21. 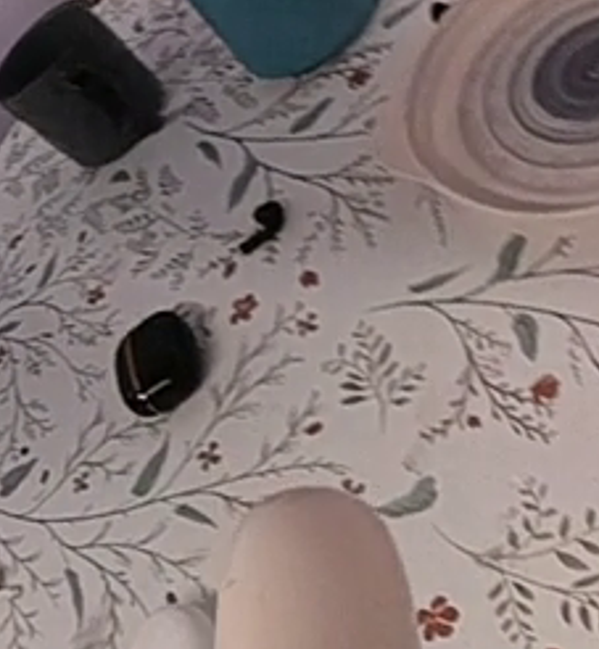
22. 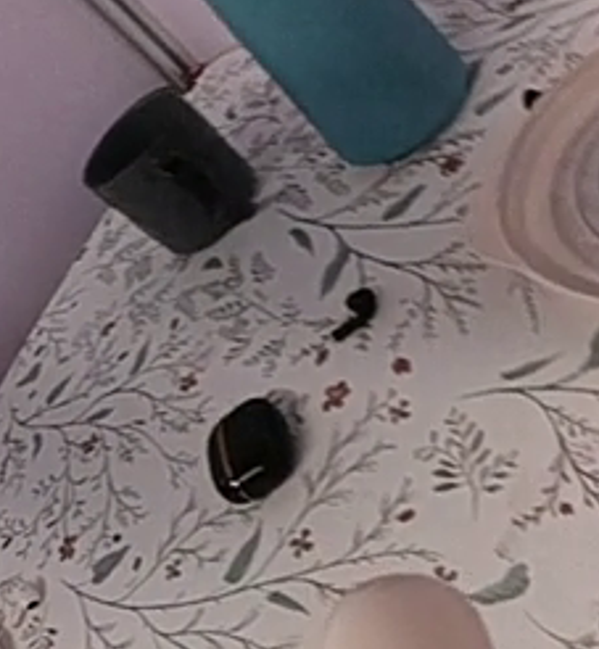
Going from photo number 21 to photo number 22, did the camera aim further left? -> yes
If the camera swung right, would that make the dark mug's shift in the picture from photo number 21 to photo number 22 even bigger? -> no
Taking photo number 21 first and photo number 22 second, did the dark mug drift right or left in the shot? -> right
